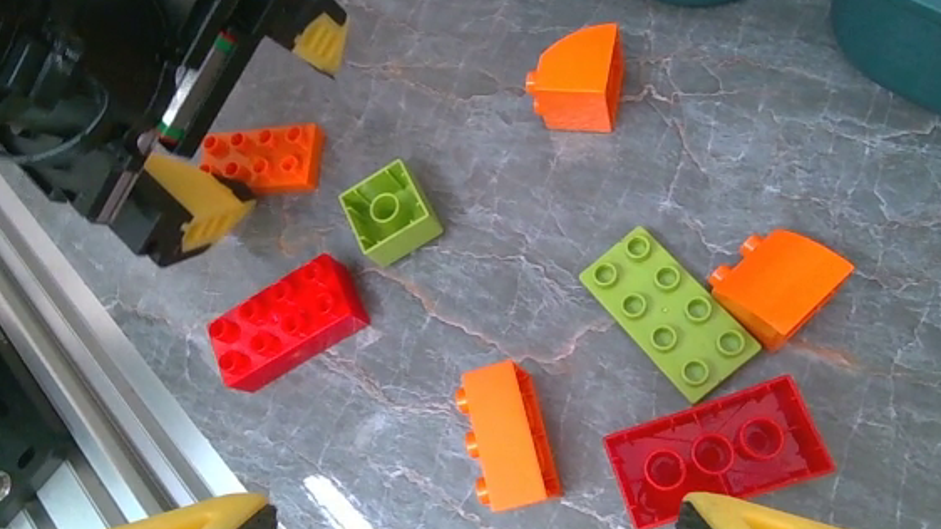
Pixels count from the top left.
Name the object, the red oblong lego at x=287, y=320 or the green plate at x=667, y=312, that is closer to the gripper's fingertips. green plate
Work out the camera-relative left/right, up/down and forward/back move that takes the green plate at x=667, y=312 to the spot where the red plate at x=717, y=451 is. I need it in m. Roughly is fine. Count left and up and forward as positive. -0.01, -0.04, -0.03
